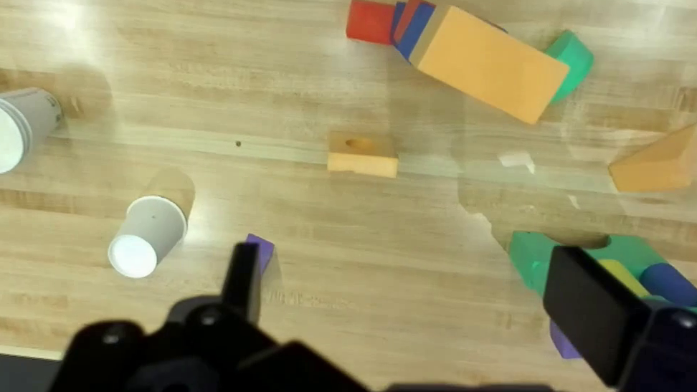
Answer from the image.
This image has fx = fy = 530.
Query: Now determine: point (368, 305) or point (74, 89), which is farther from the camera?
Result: point (368, 305)
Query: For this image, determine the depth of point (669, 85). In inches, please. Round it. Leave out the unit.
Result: 24
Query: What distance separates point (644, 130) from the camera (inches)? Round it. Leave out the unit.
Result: 25
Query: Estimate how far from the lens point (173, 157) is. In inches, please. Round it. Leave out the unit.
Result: 25
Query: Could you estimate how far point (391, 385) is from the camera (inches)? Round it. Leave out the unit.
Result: 31
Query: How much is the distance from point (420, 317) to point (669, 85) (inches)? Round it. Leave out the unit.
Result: 16
